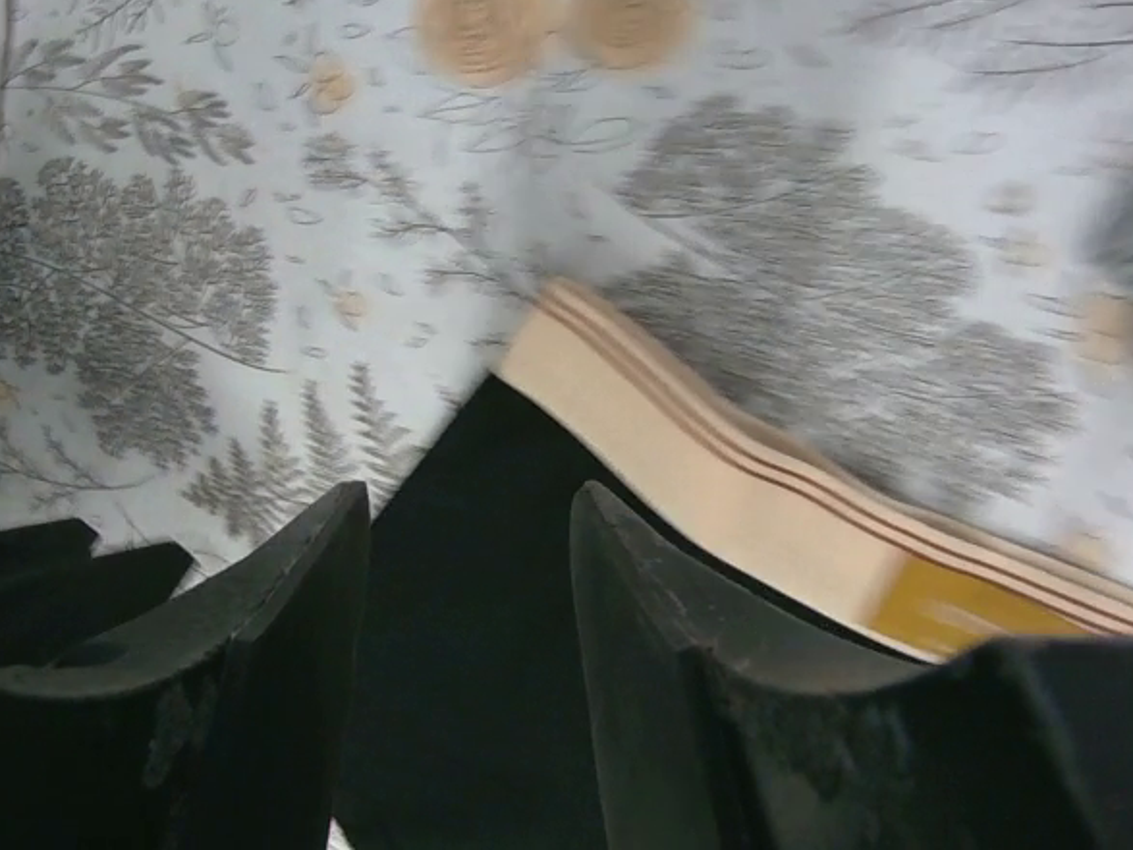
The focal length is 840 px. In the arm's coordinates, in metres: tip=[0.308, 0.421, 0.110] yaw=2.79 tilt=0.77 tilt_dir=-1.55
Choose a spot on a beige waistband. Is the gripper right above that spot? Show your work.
Beige waistband: pixel (898, 570)
Spot straight below the gripper: (583, 405)
Gap right in the image ≈ 0.085 m
Gap up in the image ≈ -0.039 m
Image right, in the arm's axes = (cos(yaw), sin(yaw)) = (cos(2.79), sin(2.79)) = (-0.939, 0.344)
Image up, in the arm's axes = (-sin(yaw), cos(yaw)) = (-0.344, -0.939)
Move = gap right × image right + gap up × image up = 0.085 × (-0.939, 0.344) + (-0.039) × (-0.344, -0.939) = (-0.066, 0.066) m
Target = tip + move = (0.308, 0.421) + (-0.066, 0.066) = (0.242, 0.487) m
Distance to move = √((-0.066)² + 0.066²) = 0.093 m
Lined up (within 0.02 m)? 0.093 ≥ 0.02, so no
